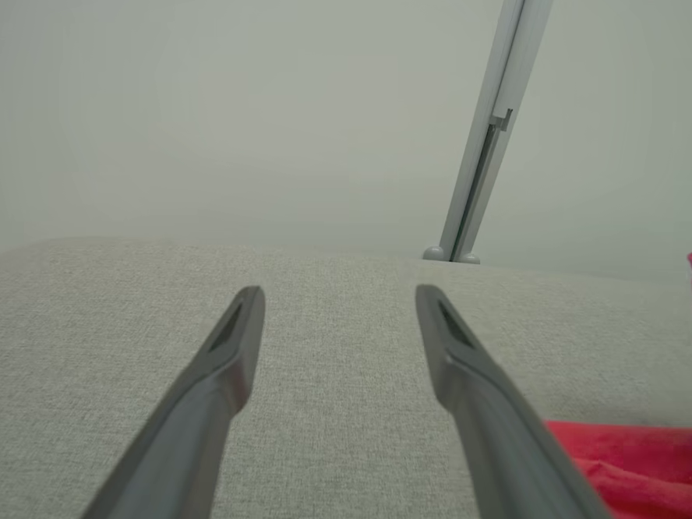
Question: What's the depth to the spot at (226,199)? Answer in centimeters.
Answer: 71.6

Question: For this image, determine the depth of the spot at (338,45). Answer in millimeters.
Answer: 595

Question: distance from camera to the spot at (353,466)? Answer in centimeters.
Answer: 19.2

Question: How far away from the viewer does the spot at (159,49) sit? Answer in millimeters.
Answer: 597

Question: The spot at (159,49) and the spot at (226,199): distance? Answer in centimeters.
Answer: 25.8

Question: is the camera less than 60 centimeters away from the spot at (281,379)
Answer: Yep

